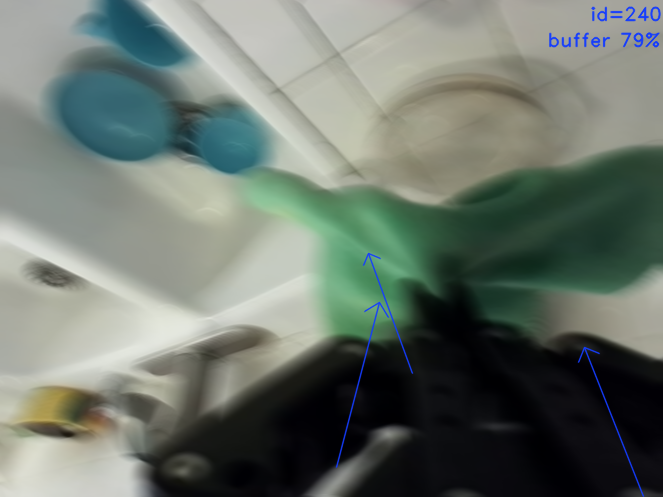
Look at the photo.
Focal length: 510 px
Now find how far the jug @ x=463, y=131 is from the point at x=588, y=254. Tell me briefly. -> Estimated: 11.3 inches.
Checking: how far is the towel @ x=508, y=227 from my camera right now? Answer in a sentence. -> I'd estimate 6.1 inches.
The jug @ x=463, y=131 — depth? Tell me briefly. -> 17.0 inches, roughly.
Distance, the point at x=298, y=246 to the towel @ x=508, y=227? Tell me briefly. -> About 20.1 inches, straight-line.
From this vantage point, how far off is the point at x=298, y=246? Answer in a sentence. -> Its depth is about 25.8 inches.
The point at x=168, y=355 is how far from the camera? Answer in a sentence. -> That's 32.4 inches.
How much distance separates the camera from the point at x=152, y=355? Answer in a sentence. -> The camera is 32.7 inches from the point at x=152, y=355.
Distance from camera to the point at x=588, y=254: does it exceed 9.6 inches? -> No.
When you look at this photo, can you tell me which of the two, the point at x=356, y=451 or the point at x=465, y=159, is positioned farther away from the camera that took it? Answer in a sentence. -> The point at x=465, y=159 is deeper.
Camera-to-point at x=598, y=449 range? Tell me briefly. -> Around 3.1 inches.
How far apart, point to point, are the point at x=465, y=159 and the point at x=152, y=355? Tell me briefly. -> Roughly 24.1 inches.
